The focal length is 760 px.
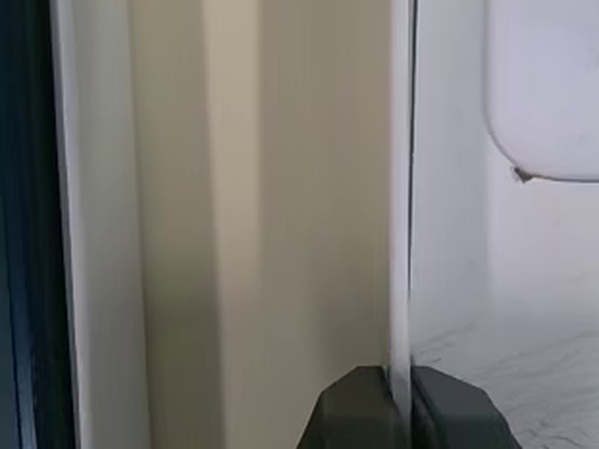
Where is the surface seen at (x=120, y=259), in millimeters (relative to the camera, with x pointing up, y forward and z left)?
(-5, 105, 24)

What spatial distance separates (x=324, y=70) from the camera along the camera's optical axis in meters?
0.112

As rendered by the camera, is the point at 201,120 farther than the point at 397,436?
Yes

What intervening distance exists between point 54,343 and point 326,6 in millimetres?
59

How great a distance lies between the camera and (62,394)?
0.298ft

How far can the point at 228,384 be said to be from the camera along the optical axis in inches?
4.21

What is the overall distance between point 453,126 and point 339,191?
1.9 cm

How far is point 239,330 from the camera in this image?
108mm

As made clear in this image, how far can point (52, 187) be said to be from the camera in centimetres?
9.6

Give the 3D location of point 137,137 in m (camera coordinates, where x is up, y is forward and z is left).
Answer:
(0.012, 0.113, 0.023)

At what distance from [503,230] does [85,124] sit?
0.180ft

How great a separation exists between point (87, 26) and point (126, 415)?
51 mm

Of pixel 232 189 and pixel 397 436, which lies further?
pixel 232 189

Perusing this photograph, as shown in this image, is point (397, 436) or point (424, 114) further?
point (424, 114)

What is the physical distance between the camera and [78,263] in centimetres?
9.6

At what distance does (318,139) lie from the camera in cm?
11.2

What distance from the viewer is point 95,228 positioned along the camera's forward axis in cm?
9.9

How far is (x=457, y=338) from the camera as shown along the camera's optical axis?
97 millimetres

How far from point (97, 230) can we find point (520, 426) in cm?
6.1

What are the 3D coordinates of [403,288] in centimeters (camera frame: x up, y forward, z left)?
(-0.8, 9.4, -1.3)

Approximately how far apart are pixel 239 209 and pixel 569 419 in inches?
2.11
